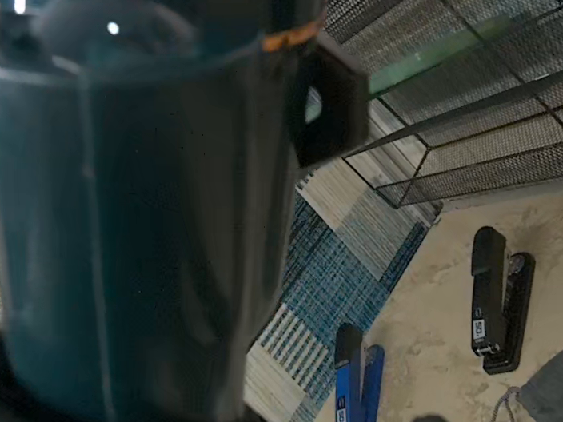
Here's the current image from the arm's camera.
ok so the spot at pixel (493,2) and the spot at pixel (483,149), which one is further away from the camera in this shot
the spot at pixel (483,149)

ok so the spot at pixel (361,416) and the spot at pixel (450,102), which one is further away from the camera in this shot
the spot at pixel (450,102)

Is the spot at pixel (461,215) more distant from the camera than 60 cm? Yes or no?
yes

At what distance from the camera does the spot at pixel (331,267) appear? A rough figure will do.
approx. 92 cm

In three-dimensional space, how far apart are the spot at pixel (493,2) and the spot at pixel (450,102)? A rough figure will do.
approx. 17 cm

